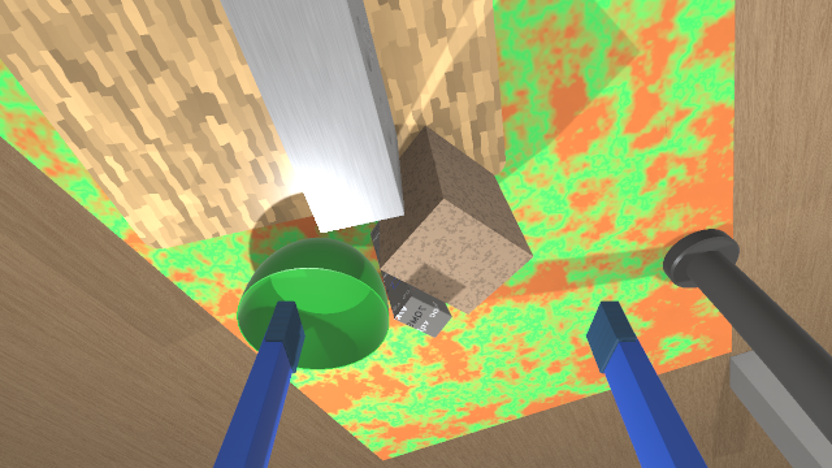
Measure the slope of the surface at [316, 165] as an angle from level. Around 0 deg
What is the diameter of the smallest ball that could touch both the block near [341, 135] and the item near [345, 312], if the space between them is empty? Around 96mm
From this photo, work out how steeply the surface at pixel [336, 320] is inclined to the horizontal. Around 62 deg
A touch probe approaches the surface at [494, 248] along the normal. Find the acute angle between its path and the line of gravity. Around 0 deg
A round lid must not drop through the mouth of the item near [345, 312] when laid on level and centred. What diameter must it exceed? Around 168mm
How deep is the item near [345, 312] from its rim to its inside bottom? Around 77mm
